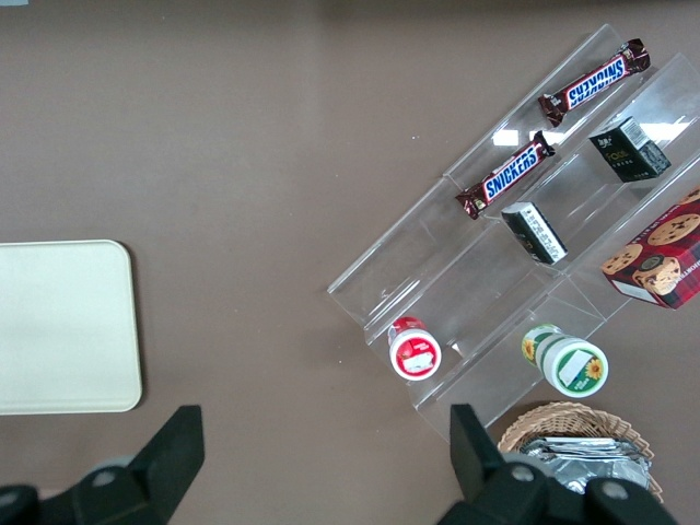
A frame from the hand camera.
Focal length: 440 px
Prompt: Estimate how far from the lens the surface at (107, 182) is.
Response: About 24.2 inches.

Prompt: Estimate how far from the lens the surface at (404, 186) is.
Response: About 24.0 inches.

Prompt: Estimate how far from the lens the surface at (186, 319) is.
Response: About 24.9 inches.

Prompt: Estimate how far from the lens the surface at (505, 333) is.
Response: About 20.2 inches.

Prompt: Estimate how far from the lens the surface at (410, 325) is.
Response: About 18.6 inches.

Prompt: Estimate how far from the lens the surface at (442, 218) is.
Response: About 24.0 inches.

